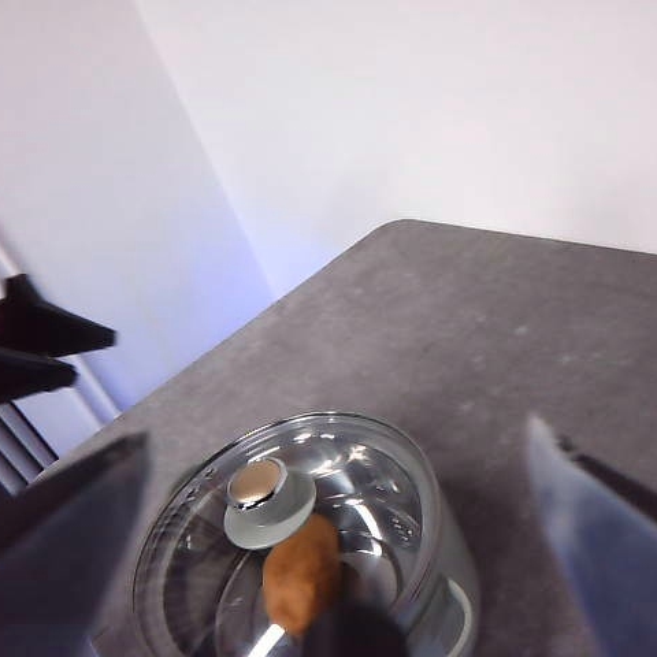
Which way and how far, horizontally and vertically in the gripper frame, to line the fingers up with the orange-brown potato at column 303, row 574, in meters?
left 0.029 metres and down 0.267 metres
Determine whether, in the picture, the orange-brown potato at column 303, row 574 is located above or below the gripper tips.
below
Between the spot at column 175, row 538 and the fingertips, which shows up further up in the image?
the fingertips
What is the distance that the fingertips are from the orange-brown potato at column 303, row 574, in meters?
0.365 metres
